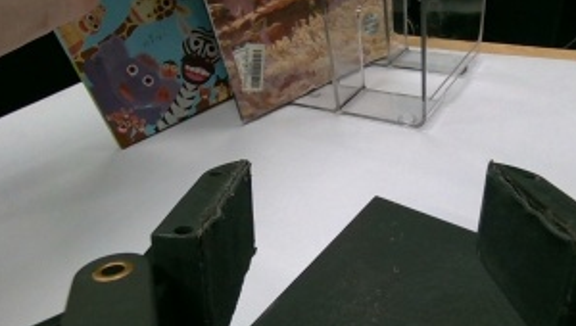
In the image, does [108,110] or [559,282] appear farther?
[108,110]

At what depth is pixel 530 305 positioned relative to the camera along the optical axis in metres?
0.079

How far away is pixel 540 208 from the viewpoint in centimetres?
7.8

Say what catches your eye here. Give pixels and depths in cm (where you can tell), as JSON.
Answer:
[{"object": "leaning books", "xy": [283, 14], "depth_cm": 36.8}, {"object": "clear box", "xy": [398, 35]}]

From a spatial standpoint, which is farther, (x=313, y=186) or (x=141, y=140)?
(x=141, y=140)

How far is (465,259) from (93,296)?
0.147m

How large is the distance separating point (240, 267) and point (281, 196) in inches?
7.54

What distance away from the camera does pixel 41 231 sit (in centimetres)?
31.2

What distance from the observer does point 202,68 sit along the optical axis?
406 millimetres

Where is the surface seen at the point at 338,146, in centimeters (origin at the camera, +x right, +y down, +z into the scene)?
(4.1, -1.3, 32.6)

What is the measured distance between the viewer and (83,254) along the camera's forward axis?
0.922 ft

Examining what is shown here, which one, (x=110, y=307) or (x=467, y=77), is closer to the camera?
(x=110, y=307)

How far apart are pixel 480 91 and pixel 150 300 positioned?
35.5cm

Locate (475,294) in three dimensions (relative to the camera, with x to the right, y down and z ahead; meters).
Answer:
(0.073, 0.051, 0.154)

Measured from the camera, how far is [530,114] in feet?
1.014

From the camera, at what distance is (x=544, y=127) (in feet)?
0.959

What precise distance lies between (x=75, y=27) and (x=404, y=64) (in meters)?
0.291

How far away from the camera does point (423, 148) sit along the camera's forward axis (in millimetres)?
302
